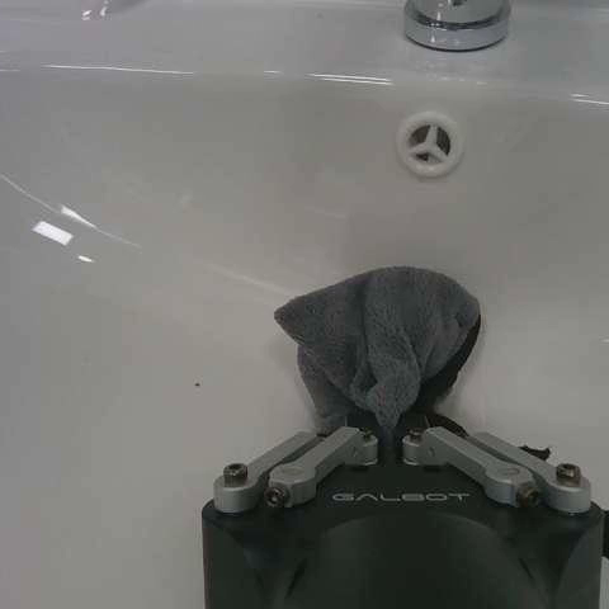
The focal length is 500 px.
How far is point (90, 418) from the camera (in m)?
0.239
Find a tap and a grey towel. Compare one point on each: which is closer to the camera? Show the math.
Tap: pixel (437, 24), depth ≈ 21.9 cm
Grey towel: pixel (374, 333), depth ≈ 19.0 cm
Comparison: 19.0 < 21.9
Answer: grey towel
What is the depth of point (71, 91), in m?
0.236
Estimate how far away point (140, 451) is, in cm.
22.8
